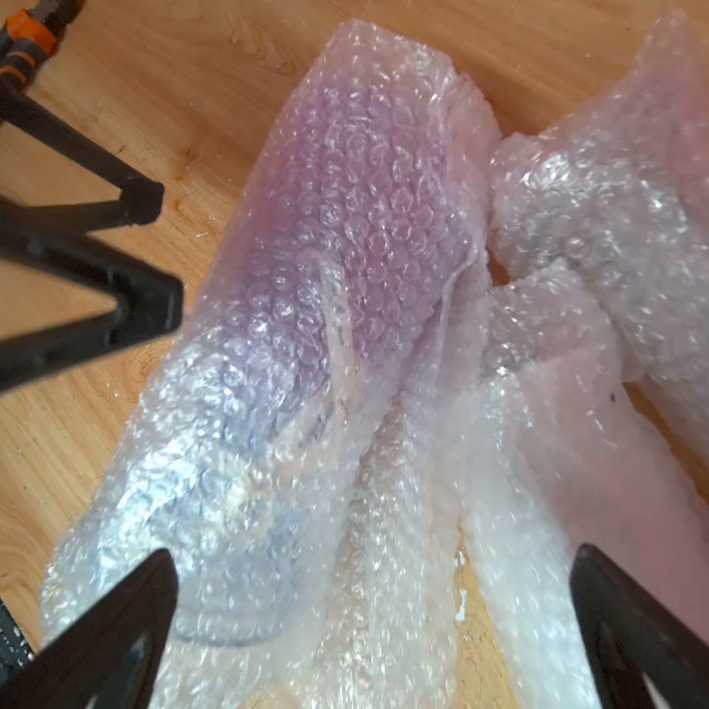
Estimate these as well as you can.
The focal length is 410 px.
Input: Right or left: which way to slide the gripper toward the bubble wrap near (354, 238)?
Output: left
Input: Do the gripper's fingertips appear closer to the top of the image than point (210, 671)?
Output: yes
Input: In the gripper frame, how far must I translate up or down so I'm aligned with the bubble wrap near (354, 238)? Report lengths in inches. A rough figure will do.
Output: up by 2
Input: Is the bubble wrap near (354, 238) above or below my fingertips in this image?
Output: above
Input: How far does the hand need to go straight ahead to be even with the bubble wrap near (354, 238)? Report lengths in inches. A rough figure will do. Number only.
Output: 4
